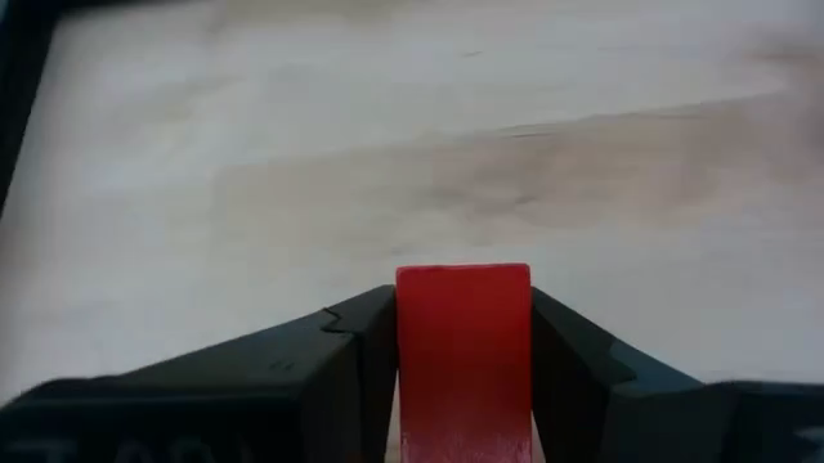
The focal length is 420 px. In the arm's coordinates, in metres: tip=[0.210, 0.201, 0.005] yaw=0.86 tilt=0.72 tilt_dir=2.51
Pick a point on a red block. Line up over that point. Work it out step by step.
Red block: at (462, 354)
Spot straight below the gripper: (454, 308)
Gap right in the picture ≈ 0.000 m
Gap up in the picture ≈ -0.013 m
Picture right, in the arm's axes = (cos(yaw), sin(yaw)) = (cos(0.86), sin(0.86)) = (0.652, 0.758)
Picture up, in the arm's axes = (-sin(yaw), cos(yaw)) = (-0.758, 0.652)
Move = gap right · picture right + gap up · picture up = 0.000 · (0.652, 0.758) + (-0.013) · (-0.758, 0.652) = (0.010, -0.008) m
Goal = tip + move = (0.210, 0.201) + (0.010, -0.008) = (0.220, 0.193) m
Distance to move = √(0.010² + (-0.008)²) = 0.013 m
Lined up before the move (within 0.02 m)? 0.013 < 0.02, so yes
